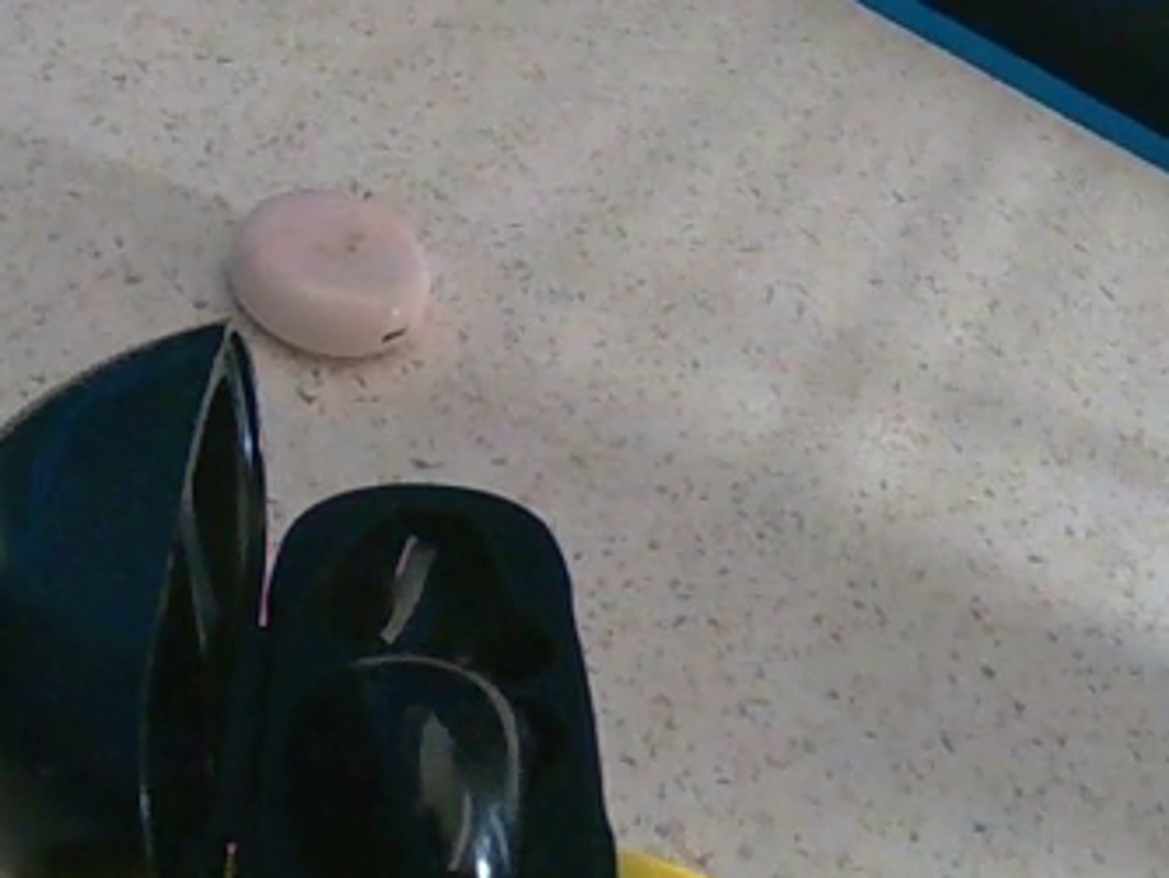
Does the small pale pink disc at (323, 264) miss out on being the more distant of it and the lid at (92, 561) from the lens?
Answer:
no
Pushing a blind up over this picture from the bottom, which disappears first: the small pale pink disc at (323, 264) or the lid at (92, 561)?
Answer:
the lid
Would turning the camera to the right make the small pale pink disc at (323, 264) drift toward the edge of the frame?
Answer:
yes
